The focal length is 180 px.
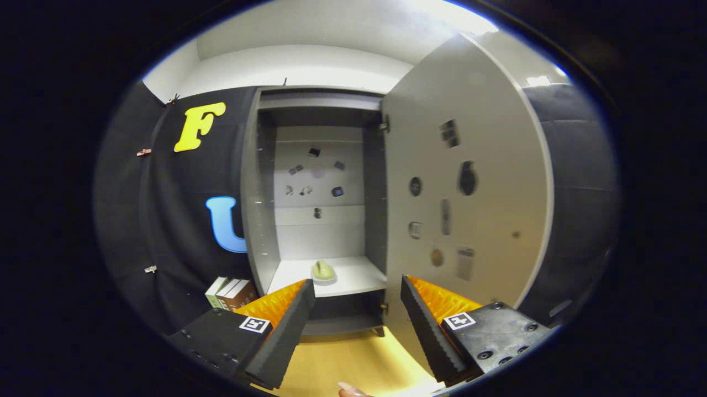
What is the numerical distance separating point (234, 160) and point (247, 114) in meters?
0.269

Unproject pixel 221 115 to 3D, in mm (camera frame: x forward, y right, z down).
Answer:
(579, -663, -504)

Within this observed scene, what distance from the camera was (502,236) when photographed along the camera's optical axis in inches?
6.05

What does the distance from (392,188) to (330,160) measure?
359mm

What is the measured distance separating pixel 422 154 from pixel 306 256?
59.5cm

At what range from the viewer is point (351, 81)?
86.3 centimetres

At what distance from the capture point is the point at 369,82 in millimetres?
914

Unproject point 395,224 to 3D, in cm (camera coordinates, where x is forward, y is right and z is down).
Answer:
(40.7, 8.7, 5.0)

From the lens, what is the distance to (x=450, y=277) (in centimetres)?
23.3

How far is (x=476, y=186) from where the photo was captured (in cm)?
19.2

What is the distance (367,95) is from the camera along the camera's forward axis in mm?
442

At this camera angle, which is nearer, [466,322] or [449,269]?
[466,322]

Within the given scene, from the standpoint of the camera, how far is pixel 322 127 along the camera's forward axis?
65.1 centimetres

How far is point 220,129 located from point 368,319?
1105 mm

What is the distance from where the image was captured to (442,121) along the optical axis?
23.2cm

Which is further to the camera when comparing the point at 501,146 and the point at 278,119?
the point at 278,119

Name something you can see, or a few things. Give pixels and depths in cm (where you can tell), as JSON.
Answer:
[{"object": "light wooden tabletop", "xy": [342, 358]}, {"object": "grey cabinet", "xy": [264, 220], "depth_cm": 48.3}]

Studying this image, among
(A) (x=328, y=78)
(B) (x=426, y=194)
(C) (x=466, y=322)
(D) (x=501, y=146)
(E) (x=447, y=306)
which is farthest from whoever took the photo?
(A) (x=328, y=78)
